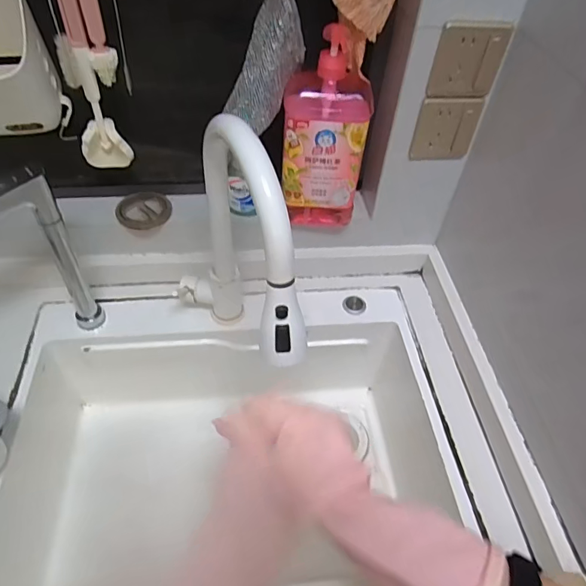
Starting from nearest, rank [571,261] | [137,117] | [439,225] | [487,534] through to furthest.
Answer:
[487,534] < [571,261] < [137,117] < [439,225]

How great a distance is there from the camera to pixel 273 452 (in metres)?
0.370

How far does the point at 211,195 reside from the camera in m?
0.571

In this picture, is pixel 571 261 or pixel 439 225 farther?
pixel 439 225

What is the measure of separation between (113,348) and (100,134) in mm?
328

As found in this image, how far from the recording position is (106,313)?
2.447ft

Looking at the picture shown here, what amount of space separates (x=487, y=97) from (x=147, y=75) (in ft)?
1.569

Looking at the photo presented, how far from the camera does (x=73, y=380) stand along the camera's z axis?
85.0 centimetres

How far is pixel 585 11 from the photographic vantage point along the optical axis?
496 mm

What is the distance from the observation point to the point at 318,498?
0.362m

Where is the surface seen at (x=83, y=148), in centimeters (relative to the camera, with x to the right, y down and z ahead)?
(-29.1, -20.0, 63.9)

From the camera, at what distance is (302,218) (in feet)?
2.387

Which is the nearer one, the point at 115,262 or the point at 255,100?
the point at 255,100

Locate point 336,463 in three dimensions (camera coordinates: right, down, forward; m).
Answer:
(0.036, 0.139, 0.377)

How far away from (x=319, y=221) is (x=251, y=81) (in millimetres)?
230

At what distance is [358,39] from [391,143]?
0.198m

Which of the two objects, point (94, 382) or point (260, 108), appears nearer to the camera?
point (260, 108)

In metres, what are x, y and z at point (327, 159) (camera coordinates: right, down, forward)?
(0.049, -0.185, 0.640)

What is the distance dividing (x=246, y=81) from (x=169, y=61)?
144 millimetres

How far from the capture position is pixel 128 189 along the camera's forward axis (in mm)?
769

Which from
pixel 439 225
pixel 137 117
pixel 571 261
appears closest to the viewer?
pixel 571 261

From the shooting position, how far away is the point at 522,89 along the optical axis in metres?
0.596

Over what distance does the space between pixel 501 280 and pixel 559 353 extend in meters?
0.136
